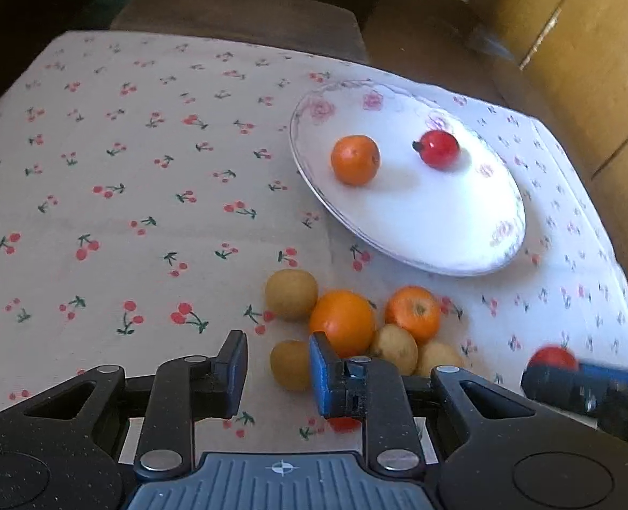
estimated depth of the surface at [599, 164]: 72 centimeters
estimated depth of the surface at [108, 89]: 27 centimeters
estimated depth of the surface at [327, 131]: 29 centimeters
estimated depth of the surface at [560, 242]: 33 centimeters
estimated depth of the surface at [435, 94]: 39 centimeters
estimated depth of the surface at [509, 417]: 8 centimeters
